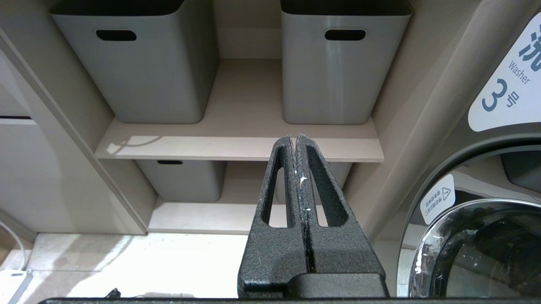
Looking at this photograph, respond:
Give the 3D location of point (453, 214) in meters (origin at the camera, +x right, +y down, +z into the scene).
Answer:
(0.250, 0.082, 0.368)

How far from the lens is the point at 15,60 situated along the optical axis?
0.443 metres

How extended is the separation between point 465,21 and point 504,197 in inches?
8.90

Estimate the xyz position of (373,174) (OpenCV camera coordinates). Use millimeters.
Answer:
(255, 50, 678)

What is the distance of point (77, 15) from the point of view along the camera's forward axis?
48.0 centimetres

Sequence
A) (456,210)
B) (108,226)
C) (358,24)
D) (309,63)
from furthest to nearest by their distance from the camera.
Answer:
(108,226), (309,63), (358,24), (456,210)

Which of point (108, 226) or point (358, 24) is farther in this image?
point (108, 226)

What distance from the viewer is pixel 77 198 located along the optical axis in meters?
0.748

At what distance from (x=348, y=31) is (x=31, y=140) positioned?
69.2 cm

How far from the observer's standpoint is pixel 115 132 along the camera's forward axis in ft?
2.202

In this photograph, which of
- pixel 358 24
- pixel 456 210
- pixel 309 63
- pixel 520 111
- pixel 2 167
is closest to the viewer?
pixel 520 111

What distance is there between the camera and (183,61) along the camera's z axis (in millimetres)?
562

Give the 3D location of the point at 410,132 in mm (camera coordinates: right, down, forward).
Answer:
(253, -40, 493)

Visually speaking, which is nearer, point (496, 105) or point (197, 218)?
point (496, 105)

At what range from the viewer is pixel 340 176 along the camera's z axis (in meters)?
0.823

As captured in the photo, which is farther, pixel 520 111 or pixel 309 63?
pixel 309 63

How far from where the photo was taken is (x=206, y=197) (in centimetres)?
95.1

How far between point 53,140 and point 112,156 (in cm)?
11.6

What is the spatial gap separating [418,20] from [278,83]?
426mm

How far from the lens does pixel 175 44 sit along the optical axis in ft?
1.727

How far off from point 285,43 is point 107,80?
39.2cm

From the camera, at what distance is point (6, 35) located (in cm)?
42.4

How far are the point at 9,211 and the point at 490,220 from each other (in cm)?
116.2
